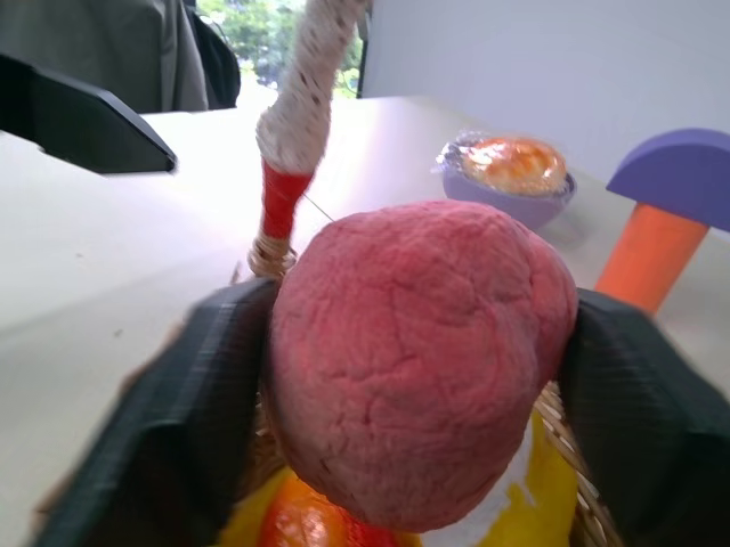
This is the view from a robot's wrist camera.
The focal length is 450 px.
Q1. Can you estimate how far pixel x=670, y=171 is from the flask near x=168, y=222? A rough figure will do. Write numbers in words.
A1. no flask visible

Q2. Find the distance between the mushroom toy and the camera. A rough figure will do. Write numbers in words.
A2. thirty-one centimetres

Q3. What's the distance from my viewpoint to the wicker basket near x=265, y=260? A rough figure will do. Write numbers in words.
A3. sixteen centimetres

